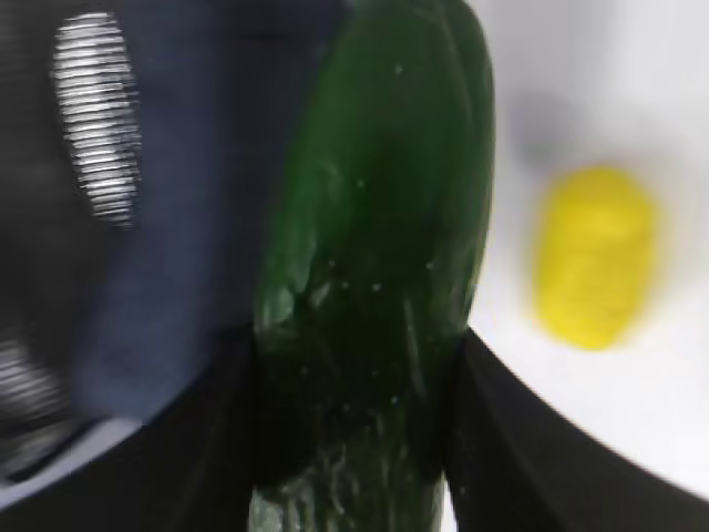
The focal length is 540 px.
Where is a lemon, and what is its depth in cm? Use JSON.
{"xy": [599, 224], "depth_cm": 18.6}
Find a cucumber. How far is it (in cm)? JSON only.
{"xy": [374, 254], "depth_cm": 9.1}
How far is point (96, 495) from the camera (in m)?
0.06
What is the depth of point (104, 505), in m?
0.06
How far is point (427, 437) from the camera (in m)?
0.10
